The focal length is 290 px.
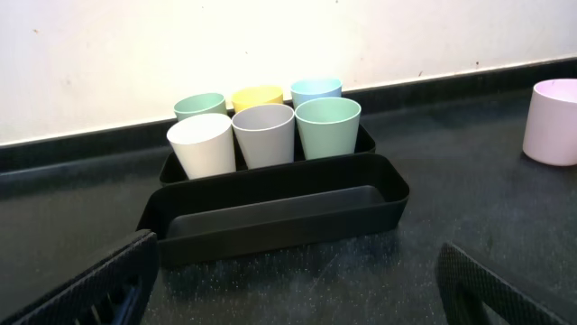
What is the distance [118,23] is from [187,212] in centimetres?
29.8

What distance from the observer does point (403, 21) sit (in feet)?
1.465

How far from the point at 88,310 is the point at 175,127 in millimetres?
314

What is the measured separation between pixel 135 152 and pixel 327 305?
1.382 feet

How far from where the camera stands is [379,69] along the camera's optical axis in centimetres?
47.8

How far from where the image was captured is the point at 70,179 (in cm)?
46.3

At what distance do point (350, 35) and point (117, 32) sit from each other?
0.347 meters

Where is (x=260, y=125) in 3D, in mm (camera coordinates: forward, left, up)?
(383, 29, 49)

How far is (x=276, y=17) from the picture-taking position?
43.1 centimetres

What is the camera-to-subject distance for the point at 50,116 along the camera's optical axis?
47.7cm

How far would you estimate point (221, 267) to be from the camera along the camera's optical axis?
0.282 meters

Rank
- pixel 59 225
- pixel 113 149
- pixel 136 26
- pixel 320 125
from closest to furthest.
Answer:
pixel 320 125 → pixel 59 225 → pixel 136 26 → pixel 113 149

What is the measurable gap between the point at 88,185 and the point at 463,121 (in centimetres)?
59.4

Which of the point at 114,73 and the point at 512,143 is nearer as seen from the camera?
the point at 512,143

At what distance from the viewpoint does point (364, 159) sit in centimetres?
33.5

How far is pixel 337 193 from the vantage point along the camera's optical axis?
1.145 feet

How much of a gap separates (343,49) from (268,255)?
0.335 m

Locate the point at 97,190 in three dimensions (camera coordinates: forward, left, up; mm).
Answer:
(424, 269, -40)

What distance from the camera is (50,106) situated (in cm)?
47.0

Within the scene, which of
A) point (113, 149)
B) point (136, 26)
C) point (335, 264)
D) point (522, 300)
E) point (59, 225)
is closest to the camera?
point (522, 300)

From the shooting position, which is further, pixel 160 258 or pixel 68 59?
pixel 68 59

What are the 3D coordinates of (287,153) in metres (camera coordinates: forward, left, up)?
(0.355, -0.006, 0.012)
